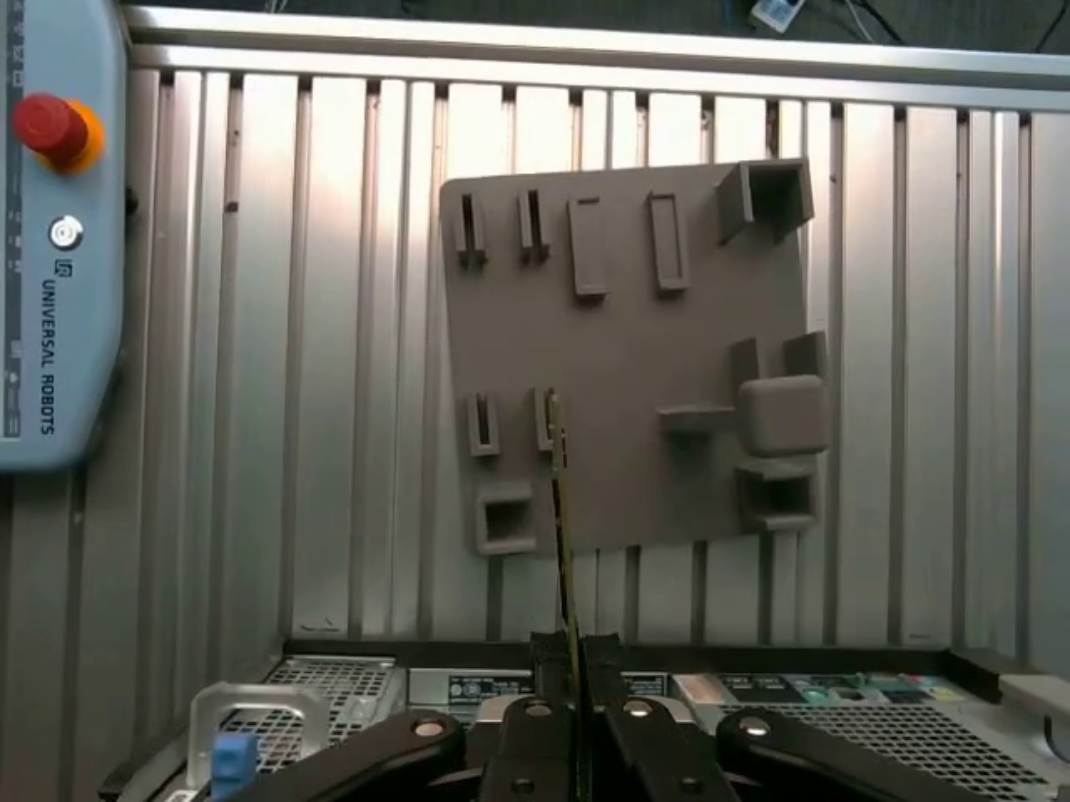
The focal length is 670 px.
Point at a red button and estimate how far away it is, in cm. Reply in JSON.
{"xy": [45, 124], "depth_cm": 31.7}
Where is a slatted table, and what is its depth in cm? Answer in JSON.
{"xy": [335, 335], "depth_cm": 38.0}
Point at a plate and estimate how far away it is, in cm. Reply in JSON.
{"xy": [636, 335], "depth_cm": 38.1}
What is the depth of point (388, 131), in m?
0.387
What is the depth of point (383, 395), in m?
0.381
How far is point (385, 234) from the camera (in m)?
0.385
